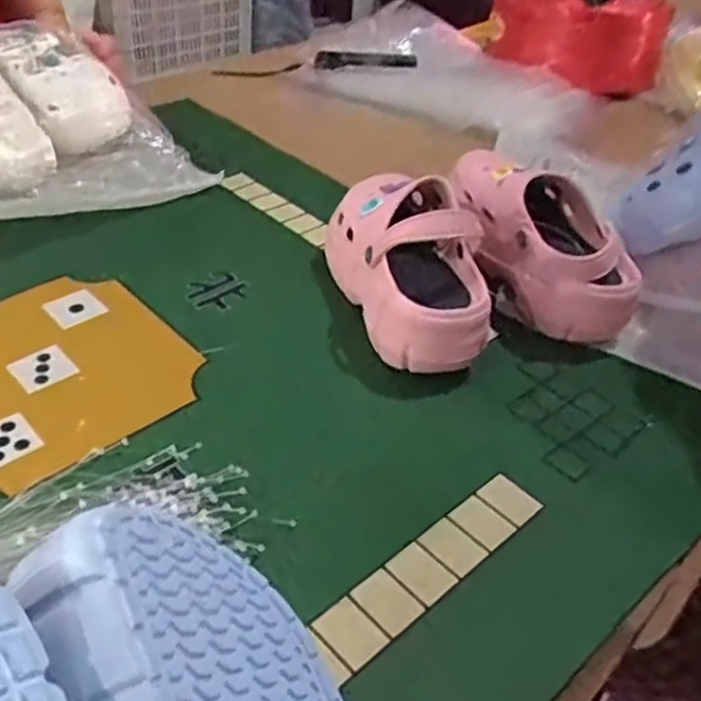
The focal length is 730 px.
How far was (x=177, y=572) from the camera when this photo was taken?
0.857 feet

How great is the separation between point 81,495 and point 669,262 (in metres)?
0.58

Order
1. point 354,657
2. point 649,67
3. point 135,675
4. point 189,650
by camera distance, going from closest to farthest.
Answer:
point 135,675 → point 189,650 → point 354,657 → point 649,67

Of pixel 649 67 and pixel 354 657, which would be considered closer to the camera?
pixel 354 657

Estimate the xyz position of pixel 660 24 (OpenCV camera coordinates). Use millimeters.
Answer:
(462, -486, 1090)

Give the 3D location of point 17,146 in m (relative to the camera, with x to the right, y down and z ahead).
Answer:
(-0.342, -0.209, 0.752)

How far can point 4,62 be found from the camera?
32.44 inches

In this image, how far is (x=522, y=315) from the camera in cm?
69.6

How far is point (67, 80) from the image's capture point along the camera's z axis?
82.6 cm

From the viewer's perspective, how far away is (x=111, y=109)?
833 mm

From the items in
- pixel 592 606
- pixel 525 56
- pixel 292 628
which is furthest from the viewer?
pixel 525 56

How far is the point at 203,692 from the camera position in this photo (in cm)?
22.8

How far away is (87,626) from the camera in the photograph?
0.22 metres

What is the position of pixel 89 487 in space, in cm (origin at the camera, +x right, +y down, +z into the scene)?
(-17.6, 9.2, 49.3)

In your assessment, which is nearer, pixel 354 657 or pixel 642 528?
pixel 354 657

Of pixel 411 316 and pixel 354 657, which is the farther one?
pixel 411 316

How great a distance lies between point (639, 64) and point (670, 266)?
1.837ft

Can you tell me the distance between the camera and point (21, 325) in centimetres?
63.2

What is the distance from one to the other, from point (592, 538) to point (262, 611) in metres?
0.47

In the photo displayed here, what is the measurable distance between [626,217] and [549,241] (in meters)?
0.16

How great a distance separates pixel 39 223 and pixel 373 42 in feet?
2.10

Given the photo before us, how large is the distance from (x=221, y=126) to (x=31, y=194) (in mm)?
330

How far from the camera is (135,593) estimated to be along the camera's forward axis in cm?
23.2
